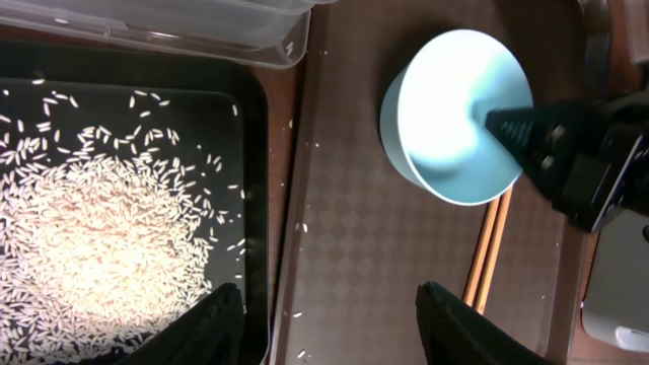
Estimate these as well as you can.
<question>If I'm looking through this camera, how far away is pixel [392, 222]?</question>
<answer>Maybe 26.5 centimeters.</answer>
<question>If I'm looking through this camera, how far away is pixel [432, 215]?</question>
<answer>Maybe 27.7 centimeters.</answer>
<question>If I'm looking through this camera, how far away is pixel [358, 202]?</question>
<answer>Maybe 25.3 centimeters.</answer>
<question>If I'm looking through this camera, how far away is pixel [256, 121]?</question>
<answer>Maybe 21.6 centimeters.</answer>
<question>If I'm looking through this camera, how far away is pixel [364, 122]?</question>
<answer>Maybe 25.2 centimeters.</answer>
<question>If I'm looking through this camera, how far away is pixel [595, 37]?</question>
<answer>Maybe 32.8 centimeters.</answer>
